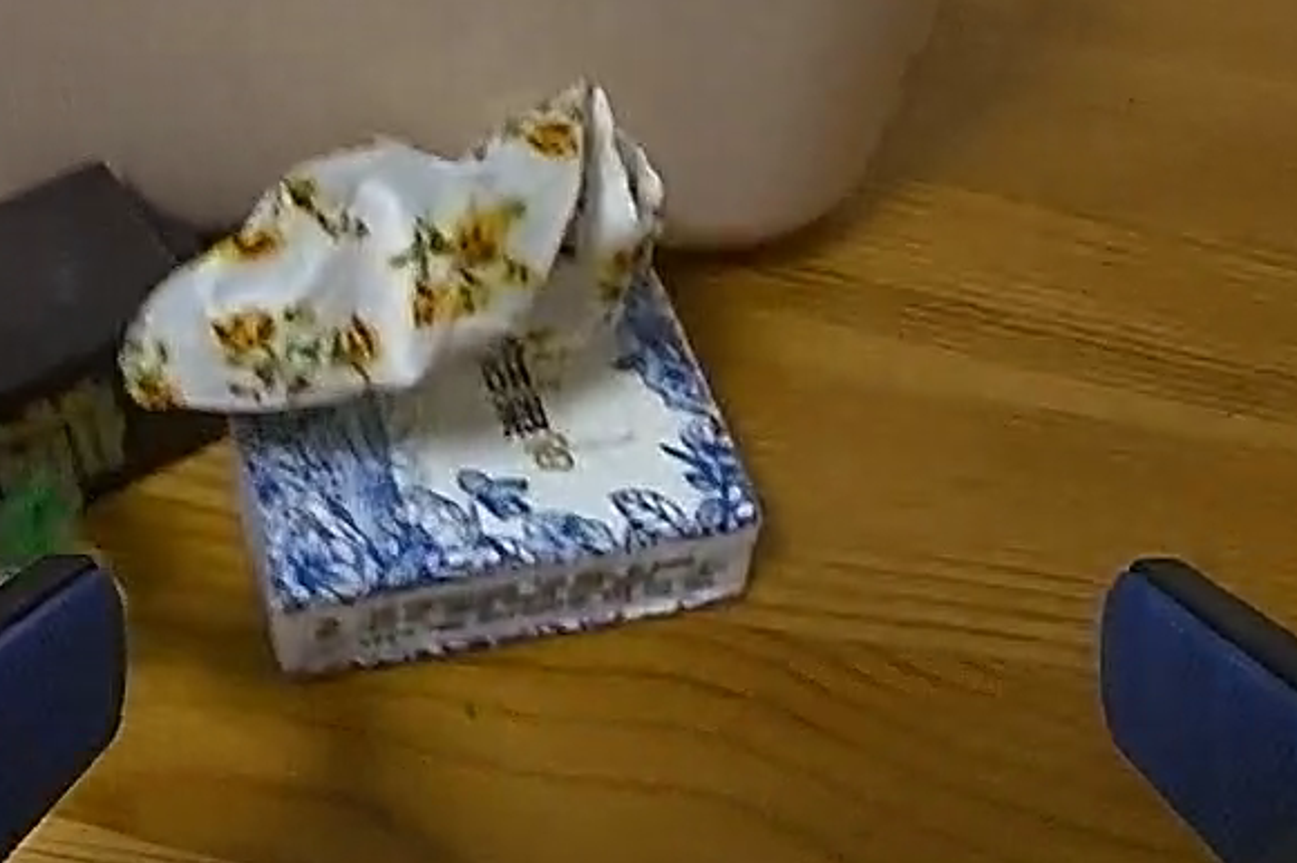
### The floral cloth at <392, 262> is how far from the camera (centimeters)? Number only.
18.7

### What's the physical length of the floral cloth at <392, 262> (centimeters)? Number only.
6.6

